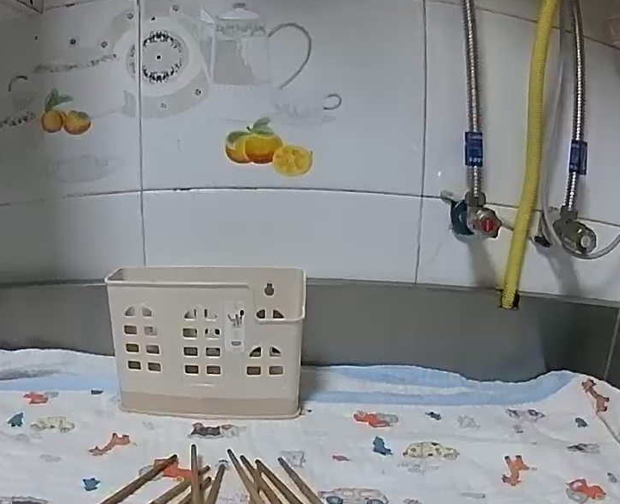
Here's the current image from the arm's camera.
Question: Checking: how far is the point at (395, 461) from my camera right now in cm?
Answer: 45.1

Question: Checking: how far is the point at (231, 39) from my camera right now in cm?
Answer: 59.2

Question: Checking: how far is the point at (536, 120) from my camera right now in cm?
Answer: 57.8

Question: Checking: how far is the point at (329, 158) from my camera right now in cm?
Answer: 62.5

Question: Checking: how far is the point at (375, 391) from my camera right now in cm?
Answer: 59.8

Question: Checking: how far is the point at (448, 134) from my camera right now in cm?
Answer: 62.8

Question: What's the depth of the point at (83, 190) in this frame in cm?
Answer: 61.0

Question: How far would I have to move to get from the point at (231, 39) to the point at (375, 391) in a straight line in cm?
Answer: 44.6

